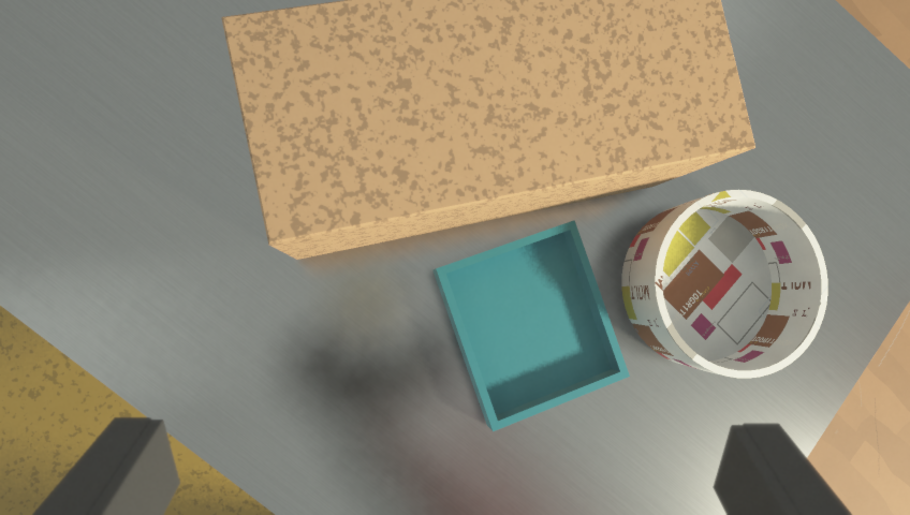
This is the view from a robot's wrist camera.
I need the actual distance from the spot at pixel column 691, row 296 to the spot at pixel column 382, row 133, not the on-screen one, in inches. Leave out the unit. 8.1
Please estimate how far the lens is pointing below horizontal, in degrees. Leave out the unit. 81
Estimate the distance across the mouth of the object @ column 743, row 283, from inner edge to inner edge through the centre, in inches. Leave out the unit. 3.4
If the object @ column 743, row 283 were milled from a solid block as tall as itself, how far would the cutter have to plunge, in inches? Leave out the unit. 1.4
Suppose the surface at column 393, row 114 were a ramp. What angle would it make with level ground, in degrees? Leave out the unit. 0
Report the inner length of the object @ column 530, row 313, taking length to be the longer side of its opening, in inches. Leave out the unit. 3.1
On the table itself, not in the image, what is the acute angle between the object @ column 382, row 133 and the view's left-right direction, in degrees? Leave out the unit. 12
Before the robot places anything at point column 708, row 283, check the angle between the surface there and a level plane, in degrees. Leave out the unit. 0
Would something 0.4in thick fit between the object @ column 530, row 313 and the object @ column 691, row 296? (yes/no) yes
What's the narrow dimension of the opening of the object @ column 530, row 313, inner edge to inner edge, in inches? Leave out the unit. 2.8
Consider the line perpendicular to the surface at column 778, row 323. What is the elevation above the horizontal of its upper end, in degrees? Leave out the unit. 2
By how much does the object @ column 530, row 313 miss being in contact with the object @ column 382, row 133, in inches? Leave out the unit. 0.4
